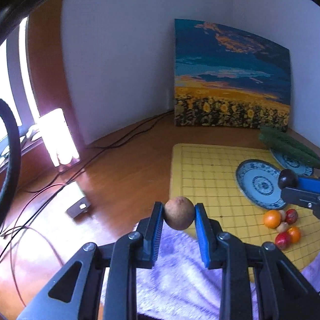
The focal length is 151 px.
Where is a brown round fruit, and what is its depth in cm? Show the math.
Position in the image: (179, 213)
Edge pixels: (178, 230), (180, 196)
Span in pixels = sqrt((180 - 178)**2 + (230 - 196)**2) = 34 px
True span ~ 2.6 cm
Depth = focal length * true span / span in pixels = 151 * 2.6 / 34 = 11.5 cm
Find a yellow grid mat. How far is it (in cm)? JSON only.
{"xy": [203, 167], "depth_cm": 34.1}
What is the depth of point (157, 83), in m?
0.456
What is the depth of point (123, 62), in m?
0.336
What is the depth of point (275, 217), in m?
0.217
